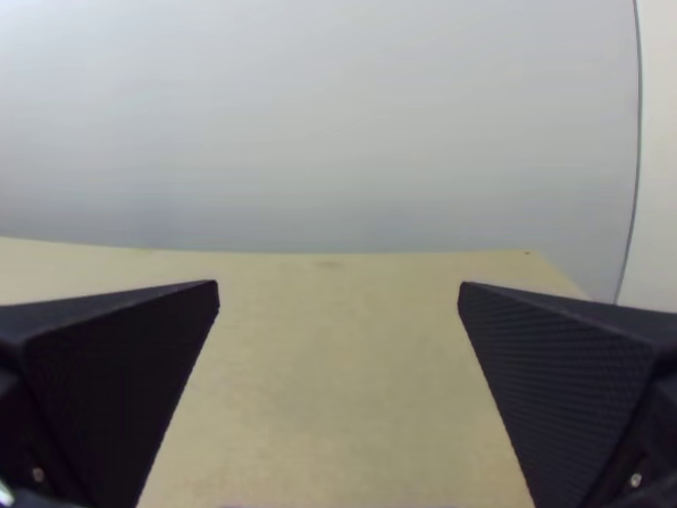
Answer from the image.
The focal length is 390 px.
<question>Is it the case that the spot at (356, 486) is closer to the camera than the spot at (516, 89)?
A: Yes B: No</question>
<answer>A</answer>
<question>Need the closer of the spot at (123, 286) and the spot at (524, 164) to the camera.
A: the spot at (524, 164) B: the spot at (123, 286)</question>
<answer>B</answer>
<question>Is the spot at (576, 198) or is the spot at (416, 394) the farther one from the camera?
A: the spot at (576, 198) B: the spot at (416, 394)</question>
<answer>A</answer>
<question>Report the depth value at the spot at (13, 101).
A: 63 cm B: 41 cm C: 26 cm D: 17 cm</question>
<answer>A</answer>
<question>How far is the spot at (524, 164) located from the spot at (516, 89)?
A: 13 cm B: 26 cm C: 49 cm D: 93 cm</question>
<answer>A</answer>
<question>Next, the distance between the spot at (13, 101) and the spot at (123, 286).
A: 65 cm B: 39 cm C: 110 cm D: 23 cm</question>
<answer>A</answer>
